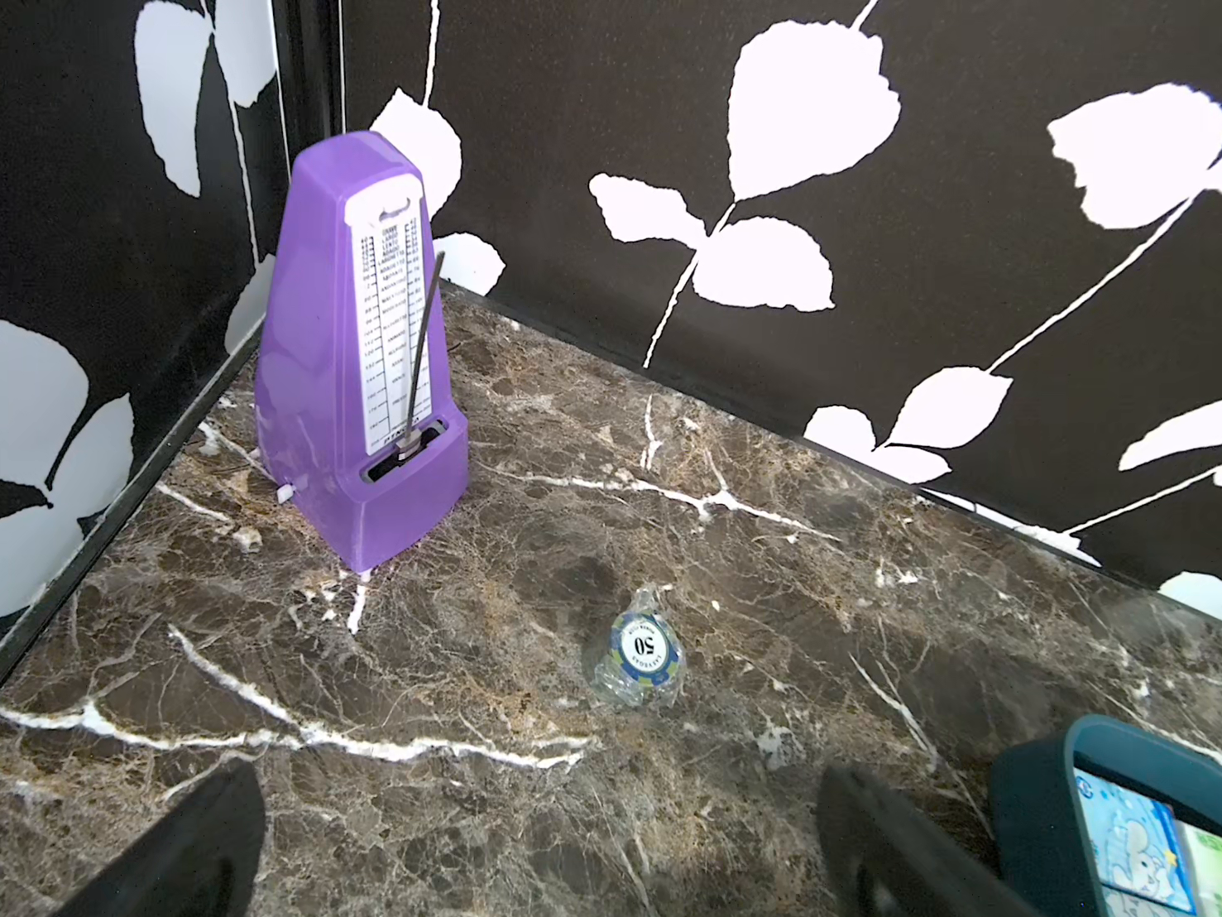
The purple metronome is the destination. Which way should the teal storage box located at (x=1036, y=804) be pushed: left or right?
left
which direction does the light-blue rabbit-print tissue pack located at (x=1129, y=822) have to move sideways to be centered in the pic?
left
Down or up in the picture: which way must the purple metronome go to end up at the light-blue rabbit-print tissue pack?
down
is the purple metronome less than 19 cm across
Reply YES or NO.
YES
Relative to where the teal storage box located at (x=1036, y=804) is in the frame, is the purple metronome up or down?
up
